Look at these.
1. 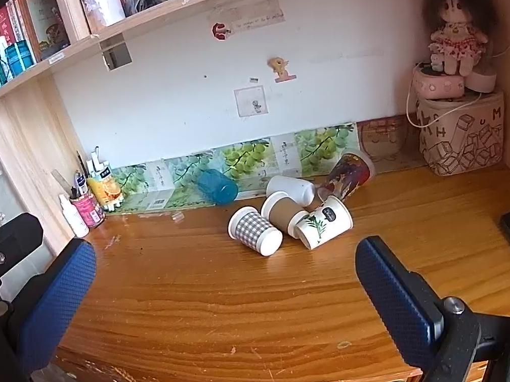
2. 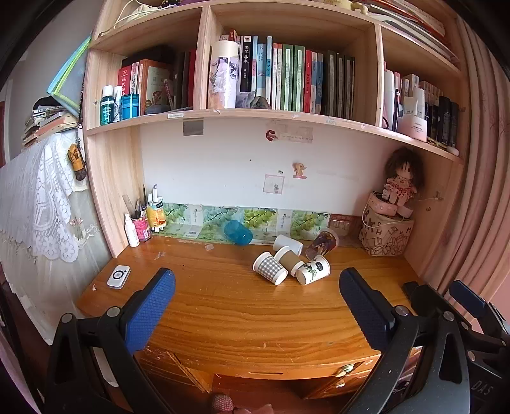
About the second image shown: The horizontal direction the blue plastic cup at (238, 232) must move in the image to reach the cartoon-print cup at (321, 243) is right.
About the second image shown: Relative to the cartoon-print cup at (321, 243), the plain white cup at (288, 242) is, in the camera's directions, 10.9 cm left, 0.6 cm up and 2.5 cm forward.
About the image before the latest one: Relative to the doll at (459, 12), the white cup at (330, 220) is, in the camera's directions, 27.9 cm left, 38.4 cm down and 5.5 cm forward.
